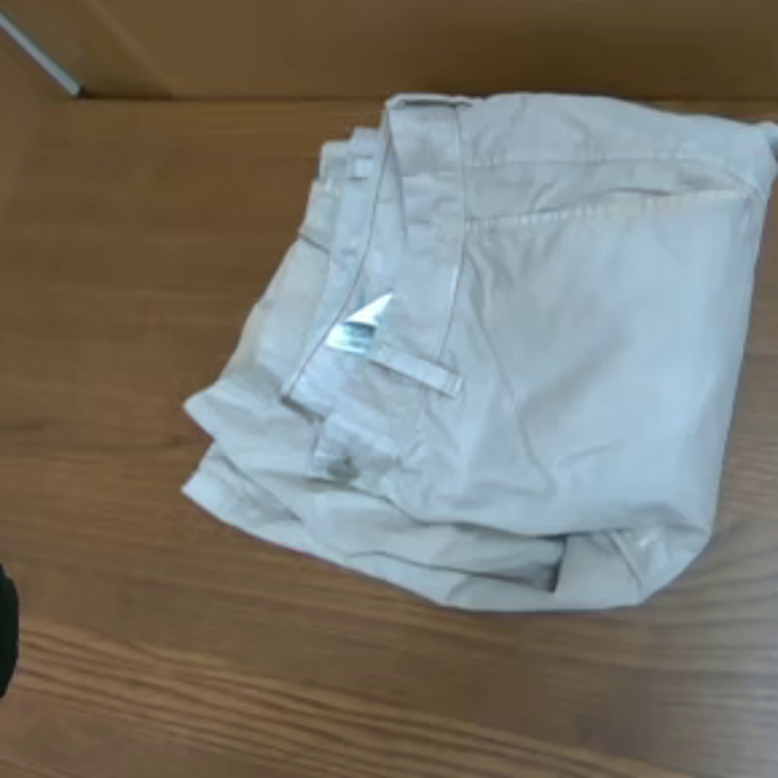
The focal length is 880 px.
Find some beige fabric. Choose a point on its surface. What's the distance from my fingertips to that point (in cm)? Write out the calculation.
Where the fingertips would meet: pixel (424, 606), depth ≈ 9.5 cm
Beige fabric: pixel (478, 457), depth ≈ 44.8 cm
Ahead = object depth - fingertip depth = 44.8 - 9.5 = 35.3 cm
Right of the fingertips ≈ 2.4 cm
Down from the fingertips ≈ 4.8 cm
Straight-line distance = sqrt(ahead^2 + right^2 + down^2) = sqrt(35.3^2 + 2.4^2 + 4.8^2) = 35.7 cm
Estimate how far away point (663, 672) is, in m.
0.426
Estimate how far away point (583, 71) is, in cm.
54.8
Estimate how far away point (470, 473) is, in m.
0.444
